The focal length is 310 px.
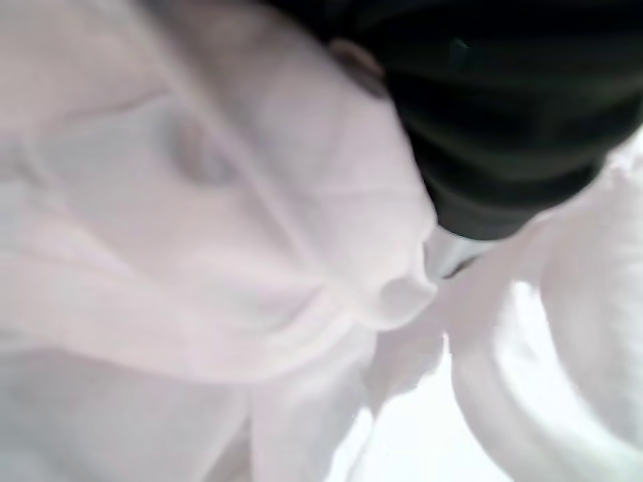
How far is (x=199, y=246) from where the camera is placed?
0.066 m

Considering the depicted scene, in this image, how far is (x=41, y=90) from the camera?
60 millimetres

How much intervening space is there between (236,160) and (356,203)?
0.026 meters

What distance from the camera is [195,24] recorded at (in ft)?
0.179

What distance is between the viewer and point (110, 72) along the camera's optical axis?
59 mm

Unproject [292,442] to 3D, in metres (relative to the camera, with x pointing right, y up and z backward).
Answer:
(-0.013, -0.068, -0.117)

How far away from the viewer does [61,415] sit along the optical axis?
0.082 meters

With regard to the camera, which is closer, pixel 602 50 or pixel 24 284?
pixel 602 50

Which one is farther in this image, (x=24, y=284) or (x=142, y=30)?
(x=24, y=284)

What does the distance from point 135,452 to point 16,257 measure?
60 millimetres

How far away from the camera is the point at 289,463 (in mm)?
117

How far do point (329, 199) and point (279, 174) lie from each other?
0.011m

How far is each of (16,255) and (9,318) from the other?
0.017 m

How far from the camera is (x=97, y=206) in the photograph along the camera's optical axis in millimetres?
66

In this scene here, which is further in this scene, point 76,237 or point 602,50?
point 76,237

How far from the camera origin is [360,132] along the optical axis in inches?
2.39

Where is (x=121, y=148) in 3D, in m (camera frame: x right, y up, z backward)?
(-0.041, 0.022, -0.063)

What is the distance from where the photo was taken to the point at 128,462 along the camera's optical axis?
3.46 inches

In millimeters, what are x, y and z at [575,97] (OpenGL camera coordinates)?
(42, 27, -53)
